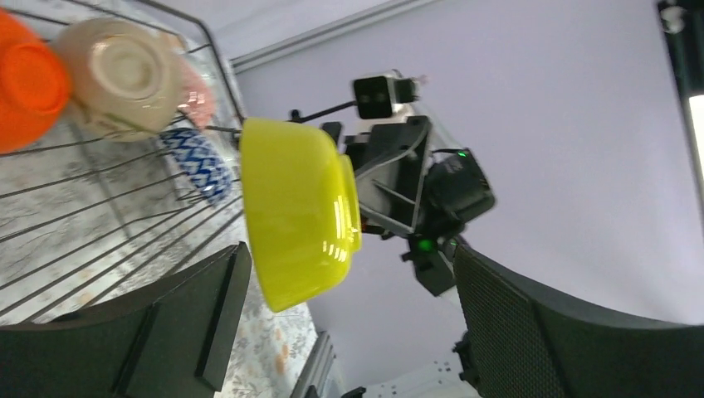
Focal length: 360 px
Operator: Suppose the right side of the image were blacked out. Would the blue-and-white bowl at (x=198, y=161) be hidden?
Robot: no
Operator: Hit the cream bowl at (x=123, y=66) from its right side, as seen in the image: would it move toward the picture's middle?
Robot: no
